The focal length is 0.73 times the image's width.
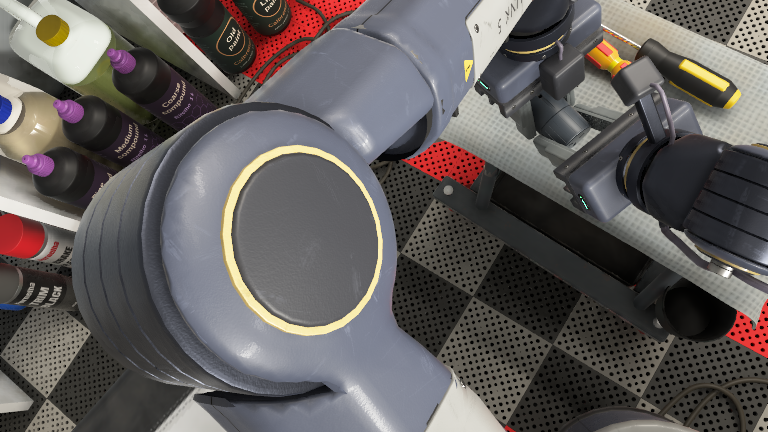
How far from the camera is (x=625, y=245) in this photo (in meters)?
0.856

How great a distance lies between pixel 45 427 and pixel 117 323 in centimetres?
113.2

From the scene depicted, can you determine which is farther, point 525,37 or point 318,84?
point 525,37

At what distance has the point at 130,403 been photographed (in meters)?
0.691

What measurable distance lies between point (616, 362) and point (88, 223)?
87.4 cm

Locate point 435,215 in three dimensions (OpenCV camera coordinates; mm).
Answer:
(93, -1, 1014)

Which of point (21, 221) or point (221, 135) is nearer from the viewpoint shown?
point (221, 135)

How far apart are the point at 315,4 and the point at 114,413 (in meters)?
0.867

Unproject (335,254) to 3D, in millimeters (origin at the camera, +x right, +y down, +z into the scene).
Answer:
(-15, 12, 174)

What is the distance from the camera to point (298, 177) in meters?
0.170

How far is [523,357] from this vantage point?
0.934 metres

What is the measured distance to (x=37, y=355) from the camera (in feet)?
3.680

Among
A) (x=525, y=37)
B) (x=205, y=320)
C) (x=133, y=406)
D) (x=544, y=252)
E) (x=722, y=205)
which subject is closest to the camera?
(x=205, y=320)

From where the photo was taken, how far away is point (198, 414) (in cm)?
66.9

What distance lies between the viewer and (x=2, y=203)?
82.9 centimetres

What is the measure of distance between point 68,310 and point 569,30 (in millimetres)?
1063

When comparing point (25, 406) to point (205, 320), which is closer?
point (205, 320)

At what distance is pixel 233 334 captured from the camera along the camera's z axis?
0.506 ft

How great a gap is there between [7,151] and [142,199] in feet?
3.380

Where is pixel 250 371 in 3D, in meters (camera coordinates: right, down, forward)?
(-0.038, 0.044, 0.159)

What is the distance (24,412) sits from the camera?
109.7 cm

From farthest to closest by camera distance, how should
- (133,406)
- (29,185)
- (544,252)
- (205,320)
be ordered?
(29,185), (544,252), (133,406), (205,320)

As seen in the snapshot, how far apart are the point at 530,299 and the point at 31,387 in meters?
0.975
